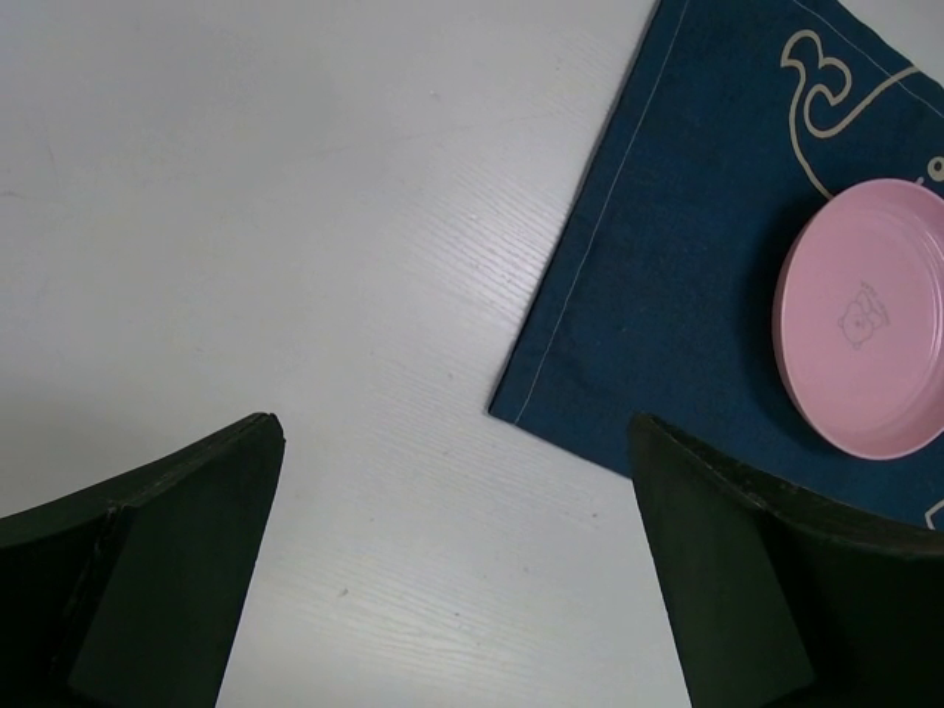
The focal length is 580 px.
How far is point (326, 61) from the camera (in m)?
0.313
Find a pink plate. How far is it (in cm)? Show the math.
Position in the image: (860, 288)
Opposite edges: (858, 185), (858, 456)
Size in pixels = 456 − 185 = 271 px
Actual size ≈ 19.2 cm
Depth = focal length × actual size ÷ size in pixels = 580 × 19.2 ÷ 271 = 41.1 cm
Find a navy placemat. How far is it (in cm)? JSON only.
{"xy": [758, 106], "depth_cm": 39.5}
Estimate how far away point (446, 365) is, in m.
0.343
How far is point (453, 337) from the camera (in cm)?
34.3
